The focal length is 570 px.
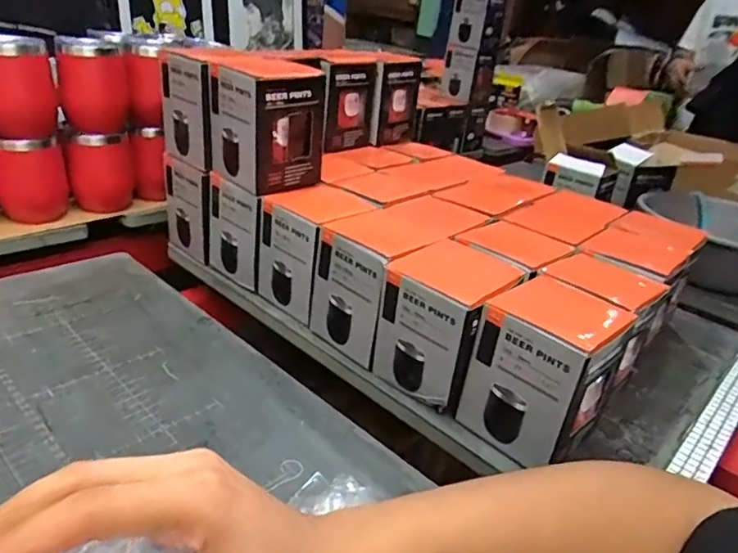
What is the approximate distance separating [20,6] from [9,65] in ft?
3.580

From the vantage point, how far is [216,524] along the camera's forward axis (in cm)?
22.7

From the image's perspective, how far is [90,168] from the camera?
0.775 m

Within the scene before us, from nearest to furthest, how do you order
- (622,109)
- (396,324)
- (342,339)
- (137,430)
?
(137,430)
(396,324)
(342,339)
(622,109)

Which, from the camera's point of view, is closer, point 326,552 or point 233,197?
point 326,552

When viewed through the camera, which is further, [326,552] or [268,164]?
[268,164]

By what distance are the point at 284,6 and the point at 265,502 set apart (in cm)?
252.0

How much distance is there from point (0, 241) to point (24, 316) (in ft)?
0.695

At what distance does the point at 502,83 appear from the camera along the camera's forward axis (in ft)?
6.961

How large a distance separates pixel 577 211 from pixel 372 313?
1.004 feet

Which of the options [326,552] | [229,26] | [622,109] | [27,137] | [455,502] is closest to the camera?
[326,552]

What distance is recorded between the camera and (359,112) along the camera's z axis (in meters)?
0.805

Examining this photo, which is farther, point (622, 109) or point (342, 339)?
point (622, 109)

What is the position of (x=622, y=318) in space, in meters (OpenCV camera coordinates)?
(0.196, 0.033, 0.437)

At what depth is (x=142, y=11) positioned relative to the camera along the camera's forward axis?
6.656 ft

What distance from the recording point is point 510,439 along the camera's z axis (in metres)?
0.458

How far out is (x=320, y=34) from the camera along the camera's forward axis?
2.621m

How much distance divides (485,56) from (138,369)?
1153 mm

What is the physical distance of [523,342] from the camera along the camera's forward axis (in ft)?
1.399

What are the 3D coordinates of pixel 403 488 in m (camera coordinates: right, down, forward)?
(0.026, 0.160, 0.425)

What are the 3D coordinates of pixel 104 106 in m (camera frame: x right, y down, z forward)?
(-0.350, -0.225, 0.749)

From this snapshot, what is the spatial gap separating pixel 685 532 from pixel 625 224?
1.313 ft

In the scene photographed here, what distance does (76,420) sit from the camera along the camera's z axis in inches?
17.51
